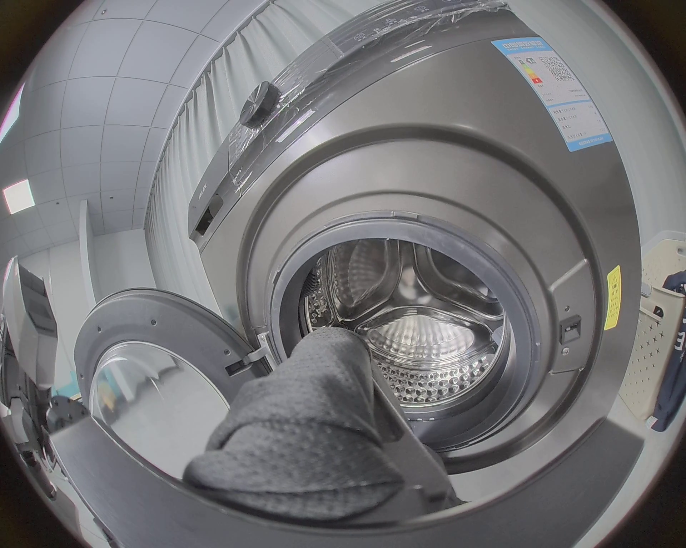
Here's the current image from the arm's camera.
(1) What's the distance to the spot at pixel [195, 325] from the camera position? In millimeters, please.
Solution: I'd say 227 millimeters.
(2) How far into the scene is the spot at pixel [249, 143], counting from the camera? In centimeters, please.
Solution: 17.4 centimeters from the camera.
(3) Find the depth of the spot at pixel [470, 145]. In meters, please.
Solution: 0.099 meters from the camera.
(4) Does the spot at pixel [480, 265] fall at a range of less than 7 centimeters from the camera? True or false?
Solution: false
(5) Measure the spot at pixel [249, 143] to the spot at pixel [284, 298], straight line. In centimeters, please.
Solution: I'd say 19.4 centimeters.
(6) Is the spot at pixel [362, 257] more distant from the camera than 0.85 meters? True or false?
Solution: false
